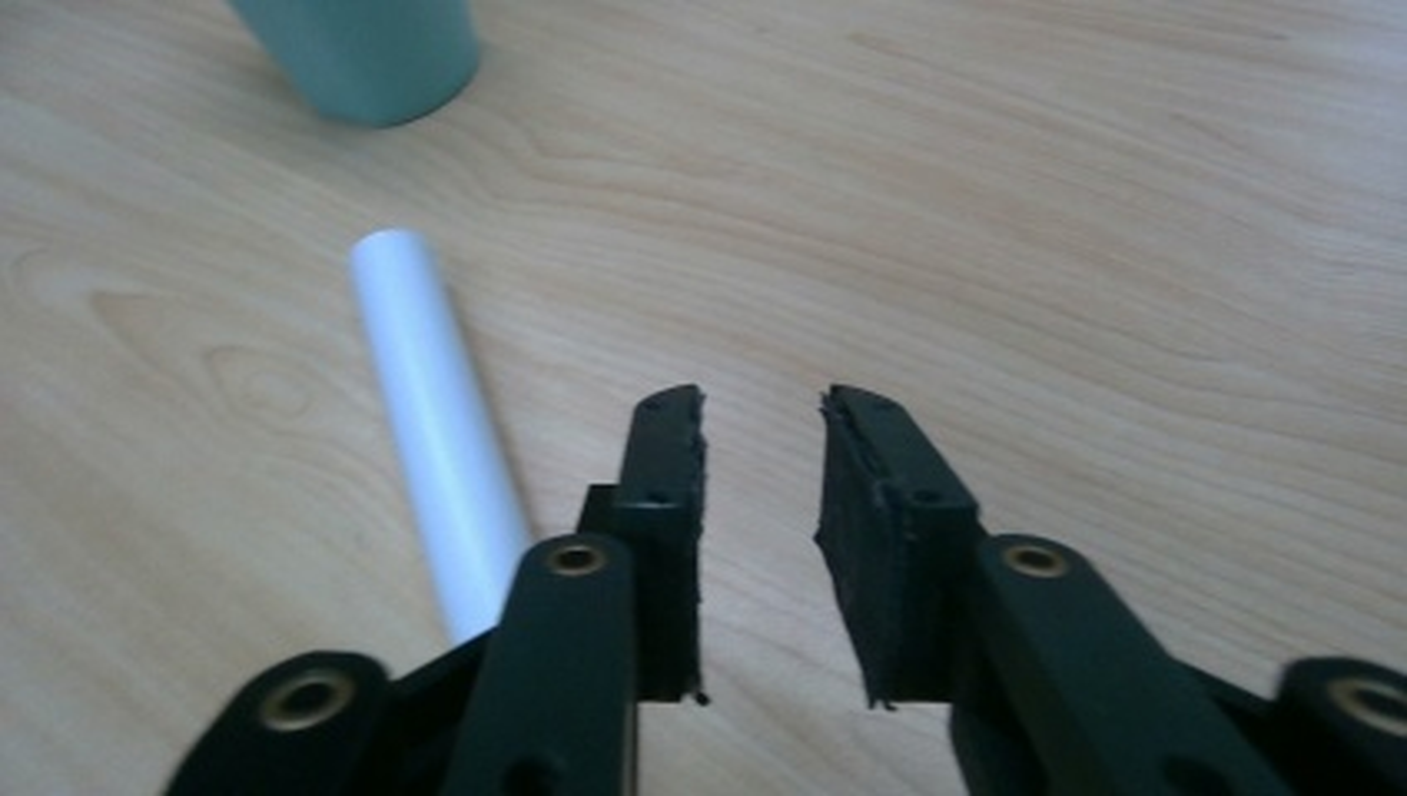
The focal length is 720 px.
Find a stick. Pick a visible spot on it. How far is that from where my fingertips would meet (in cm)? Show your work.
Where the fingertips would meet: at (759, 439), depth: about 11.2 cm
Stick: at (433, 412), depth: about 18.4 cm
Ahead = object depth - fingertip depth = 18.4 - 11.2 = 7.2 cm
Right of the fingertips: about -7.8 cm
Down from the fingertips: about -0.3 cm
Distance = sqrt(ahead^2 + right^2 + down^2) = sqrt(7.2^2 + (-7.8)^2 + (-0.3)^2) = 10.6 cm
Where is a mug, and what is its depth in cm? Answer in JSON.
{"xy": [356, 51], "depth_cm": 25.0}
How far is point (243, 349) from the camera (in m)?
0.22
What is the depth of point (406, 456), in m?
0.18
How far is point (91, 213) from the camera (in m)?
0.27
